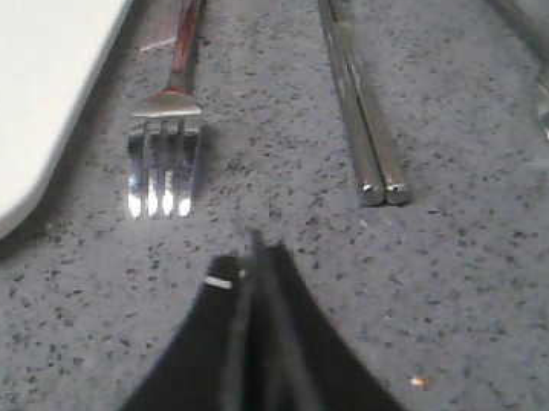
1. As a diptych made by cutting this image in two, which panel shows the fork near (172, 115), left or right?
Left
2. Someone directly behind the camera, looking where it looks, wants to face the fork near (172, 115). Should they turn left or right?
Left
